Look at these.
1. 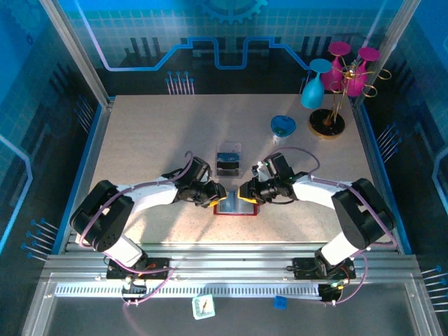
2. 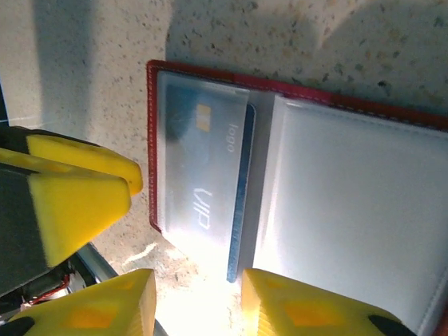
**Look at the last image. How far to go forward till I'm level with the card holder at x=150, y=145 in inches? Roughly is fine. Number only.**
4

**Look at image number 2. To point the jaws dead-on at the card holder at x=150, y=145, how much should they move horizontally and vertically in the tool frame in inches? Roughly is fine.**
1 to the left / 0 up

